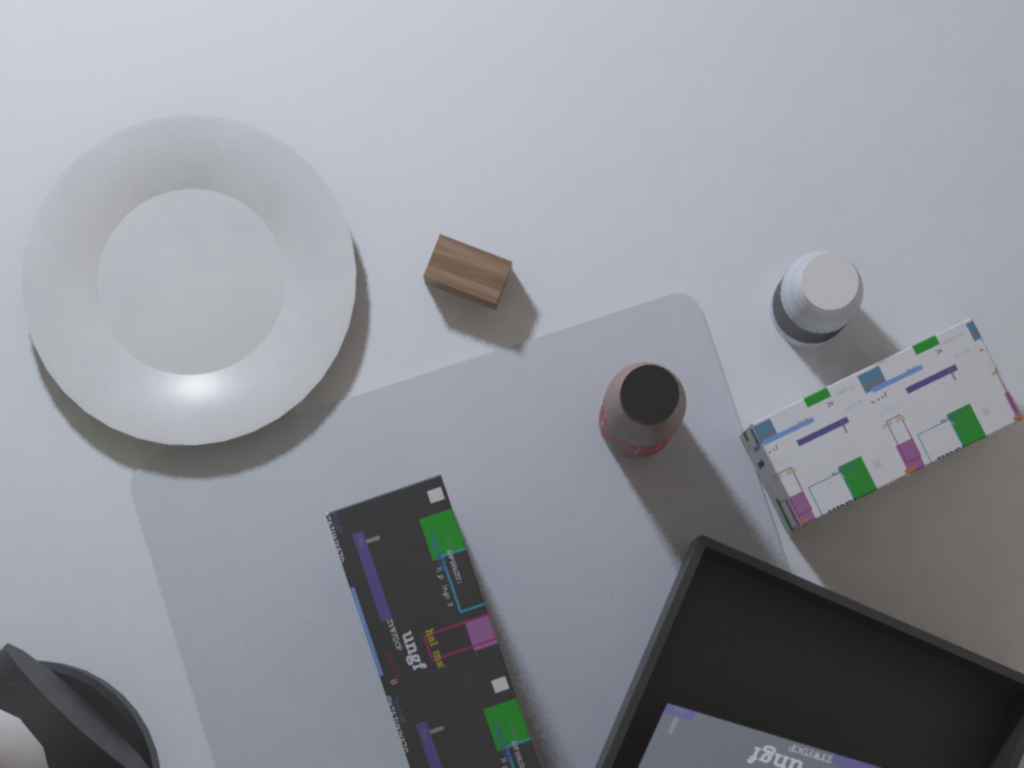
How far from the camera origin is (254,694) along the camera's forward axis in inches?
55.98

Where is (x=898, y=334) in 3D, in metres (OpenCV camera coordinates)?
(0.218, -0.028, 1.447)

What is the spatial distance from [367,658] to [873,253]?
365 millimetres

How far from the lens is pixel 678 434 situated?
1.44 meters

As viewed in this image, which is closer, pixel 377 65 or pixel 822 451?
pixel 822 451

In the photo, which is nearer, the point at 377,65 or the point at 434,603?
the point at 434,603

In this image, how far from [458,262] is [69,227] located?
22.0cm

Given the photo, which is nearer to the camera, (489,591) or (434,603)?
(434,603)

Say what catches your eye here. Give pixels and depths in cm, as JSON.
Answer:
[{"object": "block", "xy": [468, 272], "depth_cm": 142.5}, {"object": "box", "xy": [879, 425], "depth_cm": 136.2}]

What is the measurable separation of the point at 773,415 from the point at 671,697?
17.4 centimetres

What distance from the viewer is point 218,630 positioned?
1426 millimetres

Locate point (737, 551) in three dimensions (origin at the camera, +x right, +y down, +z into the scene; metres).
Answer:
(0.119, 0.089, 1.356)

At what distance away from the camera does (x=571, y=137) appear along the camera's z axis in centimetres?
146.0

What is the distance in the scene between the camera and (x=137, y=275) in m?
1.45

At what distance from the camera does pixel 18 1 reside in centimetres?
146.9

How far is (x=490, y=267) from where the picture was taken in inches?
56.11

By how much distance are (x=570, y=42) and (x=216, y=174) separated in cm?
21.5

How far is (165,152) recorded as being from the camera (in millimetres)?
1445
